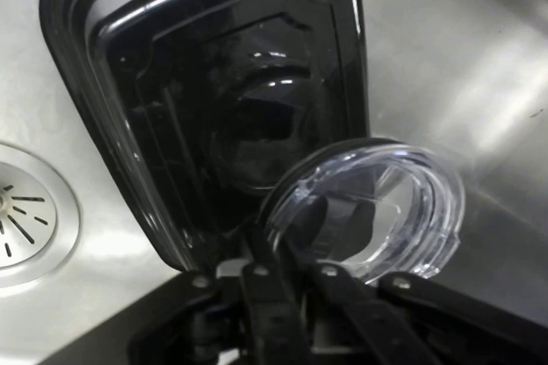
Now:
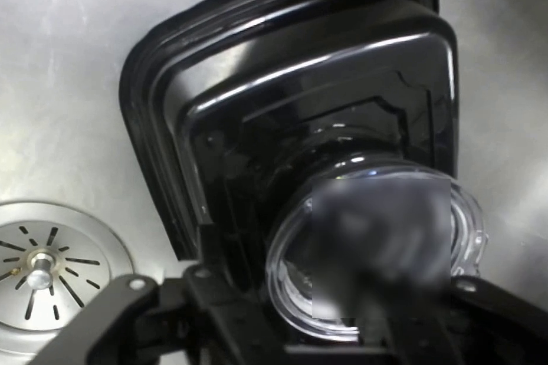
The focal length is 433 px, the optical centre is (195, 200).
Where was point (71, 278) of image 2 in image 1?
[19, 216]
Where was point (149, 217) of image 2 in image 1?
[86, 150]
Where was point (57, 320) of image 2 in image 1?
[10, 257]
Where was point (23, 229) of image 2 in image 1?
out of view
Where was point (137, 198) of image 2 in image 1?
[72, 131]
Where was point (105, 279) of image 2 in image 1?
[52, 215]
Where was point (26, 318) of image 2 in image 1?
out of view
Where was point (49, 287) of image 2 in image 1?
out of view
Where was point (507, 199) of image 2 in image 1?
[428, 117]
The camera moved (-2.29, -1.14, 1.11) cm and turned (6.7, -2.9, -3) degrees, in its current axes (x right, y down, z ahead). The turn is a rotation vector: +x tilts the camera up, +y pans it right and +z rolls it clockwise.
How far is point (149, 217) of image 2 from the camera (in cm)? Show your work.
In image 1: (86, 150)
Lens distortion: small
With the camera's turn undone = (86, 150) rotated by (-6.7, 2.9, 3) degrees = (111, 196)
Disparity in x = 111 - 149 = -38 px
Pixels from centre = 111 - 195 = -84 px
Depth = (focal length * move right - pixels from centre * move ahead) / disparity = (433 * (-2.29) - (-84) * 1.11) / (-38) = (-991.57 - (-93.24)) / (-38) = -898.33 / (-38) = 23.6 cm
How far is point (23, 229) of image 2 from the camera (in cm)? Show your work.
In image 1: out of view, so can't triangulate
Depth by eye ≈ 22.9 cm
